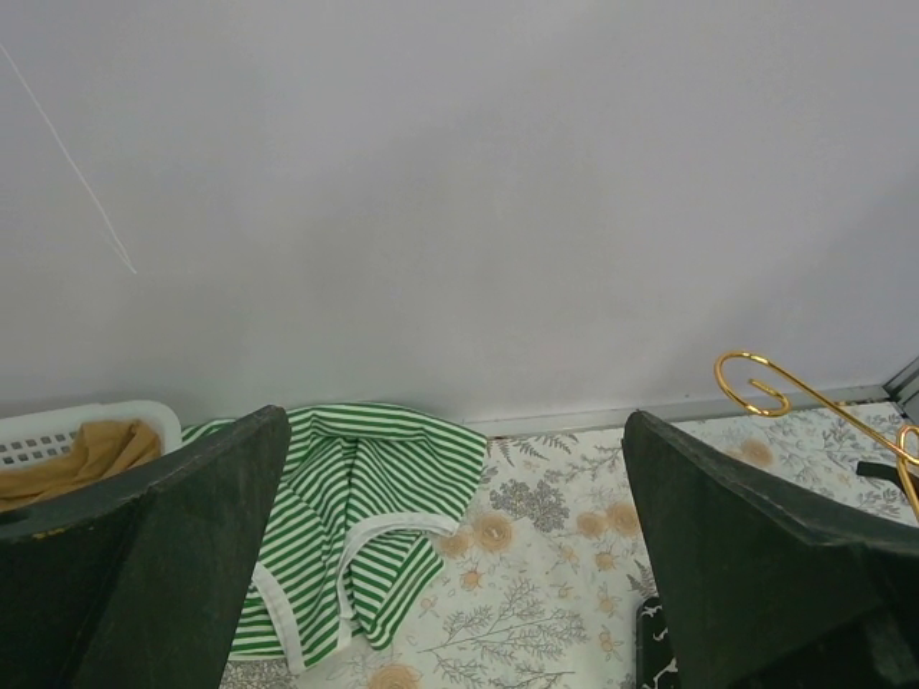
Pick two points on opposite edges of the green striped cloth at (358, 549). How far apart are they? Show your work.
True size: about 23.4 cm
Edges: (335, 649), (393, 406)
Apparent size = sqrt((393 - 335)^2 + (649 - 406)^2) = 250 px
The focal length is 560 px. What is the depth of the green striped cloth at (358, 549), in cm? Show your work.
Distance = focal length * true size / apparent size = 560 * 23.4 / 250 = 52.4 cm
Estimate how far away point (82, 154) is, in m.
0.341
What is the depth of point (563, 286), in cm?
52.1
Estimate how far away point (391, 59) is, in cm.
33.8
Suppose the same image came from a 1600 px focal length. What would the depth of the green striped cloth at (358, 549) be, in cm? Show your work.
Distance = focal length * true size / apparent size = 1600 * 23.4 / 250 = 149.8 cm
